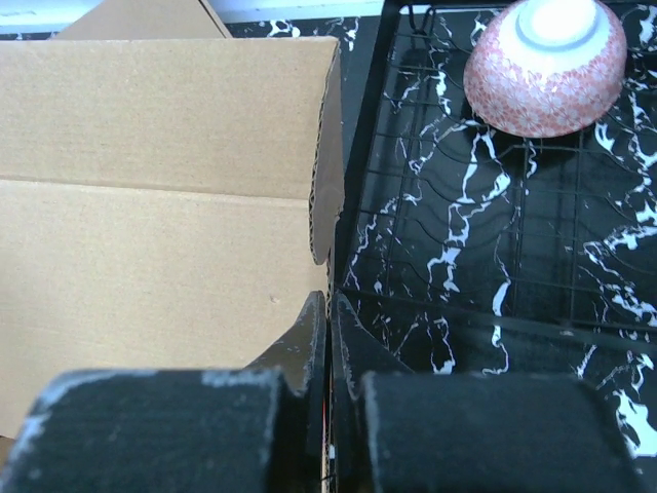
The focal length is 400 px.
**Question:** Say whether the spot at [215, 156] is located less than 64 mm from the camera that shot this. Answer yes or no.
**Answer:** No.

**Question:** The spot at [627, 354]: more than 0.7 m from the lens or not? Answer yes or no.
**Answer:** No.

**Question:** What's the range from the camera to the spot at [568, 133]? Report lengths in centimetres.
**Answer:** 30.0

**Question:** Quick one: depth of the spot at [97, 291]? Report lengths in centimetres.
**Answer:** 20.0

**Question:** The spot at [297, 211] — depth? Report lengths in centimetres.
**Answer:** 16.8

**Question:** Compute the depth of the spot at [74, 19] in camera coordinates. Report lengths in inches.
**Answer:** 20.9

